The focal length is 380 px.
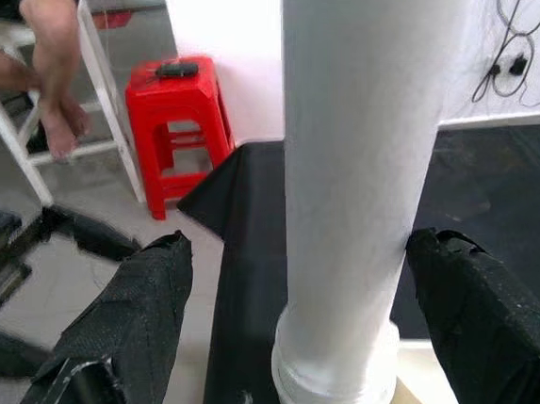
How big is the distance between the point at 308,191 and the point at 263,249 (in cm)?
21.8

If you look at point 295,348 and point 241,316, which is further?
point 241,316

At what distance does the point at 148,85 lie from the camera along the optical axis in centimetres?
107.4

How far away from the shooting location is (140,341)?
6.6 cm

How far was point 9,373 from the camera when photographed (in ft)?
0.656

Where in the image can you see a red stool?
(179, 116)

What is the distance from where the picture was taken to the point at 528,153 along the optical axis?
0.405 meters

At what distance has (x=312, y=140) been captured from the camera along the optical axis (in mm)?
89

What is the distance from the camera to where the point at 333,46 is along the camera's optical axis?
0.076m

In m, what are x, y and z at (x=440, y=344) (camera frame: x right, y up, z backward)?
(0.039, -0.032, -0.084)

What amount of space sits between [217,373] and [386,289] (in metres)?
0.155

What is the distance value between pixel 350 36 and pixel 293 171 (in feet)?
0.119

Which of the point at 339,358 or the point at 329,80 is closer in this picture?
the point at 329,80

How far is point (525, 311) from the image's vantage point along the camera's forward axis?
0.065 meters

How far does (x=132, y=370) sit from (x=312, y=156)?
0.194 ft

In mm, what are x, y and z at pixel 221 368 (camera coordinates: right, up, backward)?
(-30, -104, -231)

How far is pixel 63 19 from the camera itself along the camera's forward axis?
914 mm

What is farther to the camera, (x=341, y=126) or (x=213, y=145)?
(x=213, y=145)
